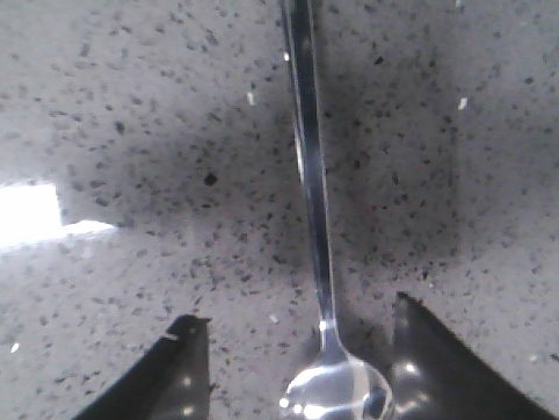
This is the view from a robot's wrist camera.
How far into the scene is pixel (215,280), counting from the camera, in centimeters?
Looks like 16.3 cm.
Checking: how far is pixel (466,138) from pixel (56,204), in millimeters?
Roughly 113 mm in a straight line.
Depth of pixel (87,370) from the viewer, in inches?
Depth: 6.5 in.
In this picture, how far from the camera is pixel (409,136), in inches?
6.2 in from the camera.
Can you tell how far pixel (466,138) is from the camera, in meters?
Close to 0.160 m.
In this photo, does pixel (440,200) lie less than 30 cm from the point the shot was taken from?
Yep.
